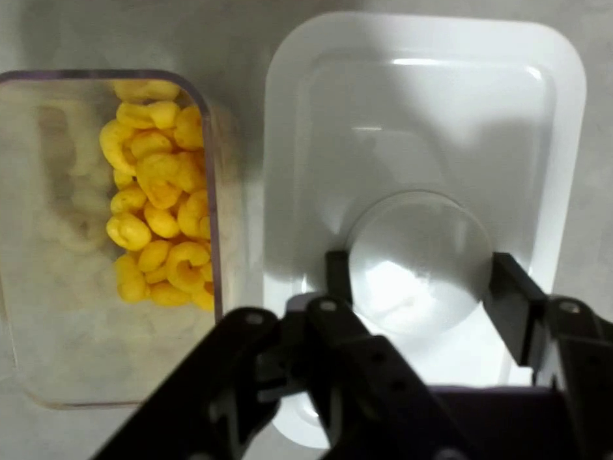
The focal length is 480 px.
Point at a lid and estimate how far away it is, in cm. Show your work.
Location: (423, 123)
Endpoints: (265, 190), (566, 208)
Span in pixels = sqrt((566 - 265)**2 + (208 - 190)**2) = 302 px
Actual span ~ 10.4 cm
Distance from the camera = focal length * actual span / span in pixels = 480 * 10.4 / 302 = 16.5 cm
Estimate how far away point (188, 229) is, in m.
0.330
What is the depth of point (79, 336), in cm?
38.8
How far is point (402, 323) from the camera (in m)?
0.164
